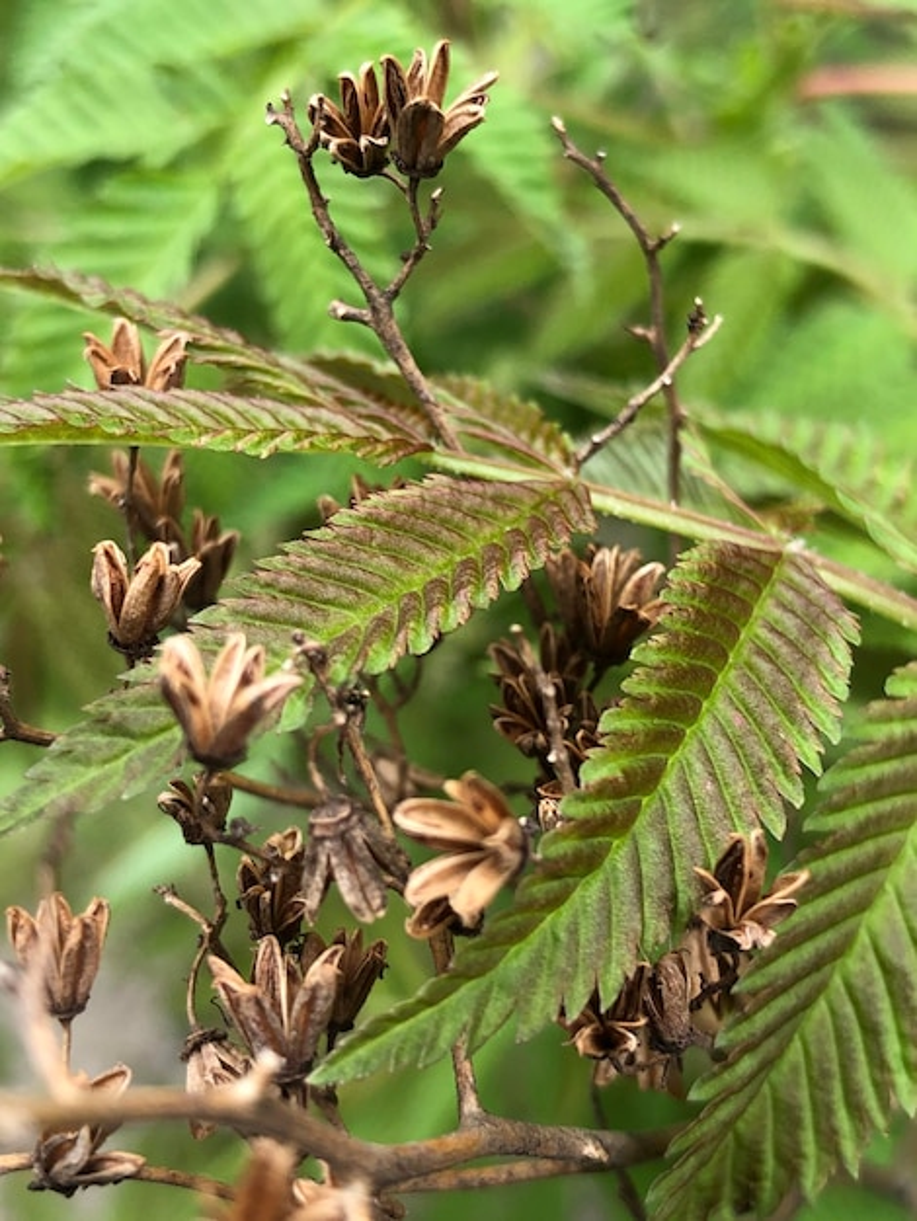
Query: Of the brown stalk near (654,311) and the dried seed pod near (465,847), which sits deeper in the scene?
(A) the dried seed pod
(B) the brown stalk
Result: B
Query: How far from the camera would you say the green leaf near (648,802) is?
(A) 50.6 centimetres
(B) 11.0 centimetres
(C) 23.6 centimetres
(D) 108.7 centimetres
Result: B
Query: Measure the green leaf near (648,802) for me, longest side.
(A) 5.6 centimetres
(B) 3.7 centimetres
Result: B
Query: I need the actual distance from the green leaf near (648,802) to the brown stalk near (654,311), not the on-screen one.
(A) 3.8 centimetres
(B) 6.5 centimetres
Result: A
